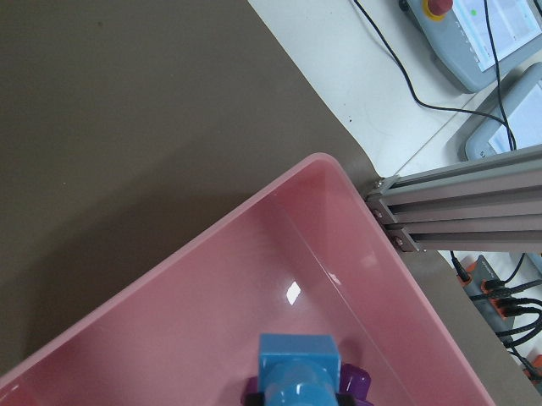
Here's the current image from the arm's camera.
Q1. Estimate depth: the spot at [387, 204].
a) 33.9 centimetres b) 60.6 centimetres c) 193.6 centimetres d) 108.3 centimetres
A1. a)

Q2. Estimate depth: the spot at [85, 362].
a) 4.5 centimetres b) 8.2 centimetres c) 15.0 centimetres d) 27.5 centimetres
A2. d)

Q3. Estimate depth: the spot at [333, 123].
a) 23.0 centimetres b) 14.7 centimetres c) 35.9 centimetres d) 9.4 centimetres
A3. c)

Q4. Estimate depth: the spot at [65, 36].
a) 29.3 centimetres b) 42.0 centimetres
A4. a)

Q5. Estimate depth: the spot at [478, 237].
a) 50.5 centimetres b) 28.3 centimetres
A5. b)

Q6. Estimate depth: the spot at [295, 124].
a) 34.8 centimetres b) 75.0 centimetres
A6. a)

